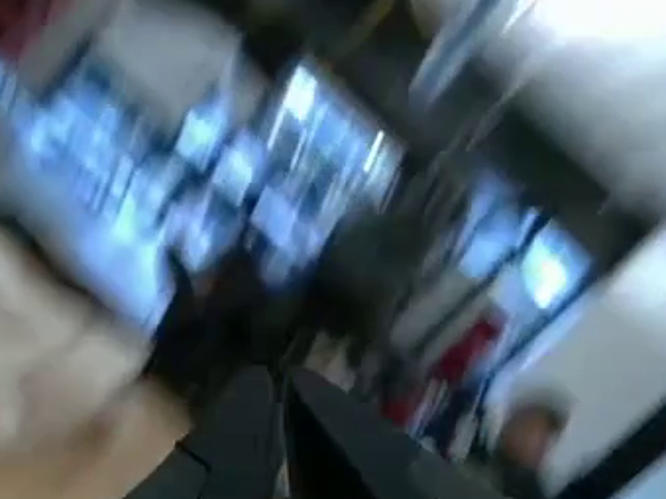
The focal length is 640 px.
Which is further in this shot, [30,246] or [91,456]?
[30,246]

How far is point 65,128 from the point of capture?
3.180m

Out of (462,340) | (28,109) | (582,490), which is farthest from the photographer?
(28,109)

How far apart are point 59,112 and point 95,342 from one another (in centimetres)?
303.3

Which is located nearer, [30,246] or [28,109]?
[30,246]

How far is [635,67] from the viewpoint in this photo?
3.133 meters

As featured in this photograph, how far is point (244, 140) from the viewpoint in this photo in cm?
318.4

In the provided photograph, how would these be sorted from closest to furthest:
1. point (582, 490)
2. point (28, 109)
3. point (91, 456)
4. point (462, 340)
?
1. point (91, 456)
2. point (582, 490)
3. point (462, 340)
4. point (28, 109)

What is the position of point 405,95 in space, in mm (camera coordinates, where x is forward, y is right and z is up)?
(3204, 329, 734)

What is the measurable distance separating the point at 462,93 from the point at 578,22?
0.536 meters

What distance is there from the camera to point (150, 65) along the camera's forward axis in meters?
3.219

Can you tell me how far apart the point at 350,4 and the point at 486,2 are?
26.22 inches

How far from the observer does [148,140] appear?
3.194m

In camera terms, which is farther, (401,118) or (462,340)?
(401,118)

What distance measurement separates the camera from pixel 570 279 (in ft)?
10.783

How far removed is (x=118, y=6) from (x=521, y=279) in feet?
7.983

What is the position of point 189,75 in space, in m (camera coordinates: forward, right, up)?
(3.225, -0.736, 0.885)

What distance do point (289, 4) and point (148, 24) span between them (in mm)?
724

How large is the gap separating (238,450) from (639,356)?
3575 mm

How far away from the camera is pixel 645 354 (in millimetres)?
3299

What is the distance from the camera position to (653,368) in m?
3.293

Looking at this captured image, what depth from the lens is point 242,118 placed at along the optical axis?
3.212 metres

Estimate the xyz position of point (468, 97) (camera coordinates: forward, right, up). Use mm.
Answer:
(3206, 619, 714)
